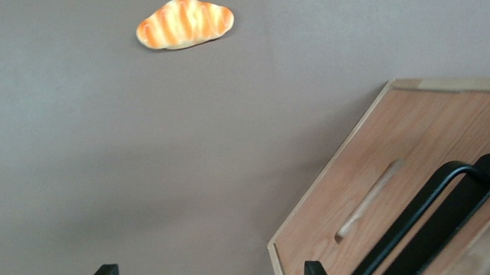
**Question:** How far must the end effector move forward until its tips are level with the handle located at (425, 225)?
A) 29.6 cm B) 9.8 cm C) 17.0 cm
**Answer:** B) 9.8 cm

**Question:** How far should you strafe to line up with the handle located at (425, 225)?
A) 17.6 cm to the left B) 17.6 cm to the right
**Answer:** B) 17.6 cm to the right

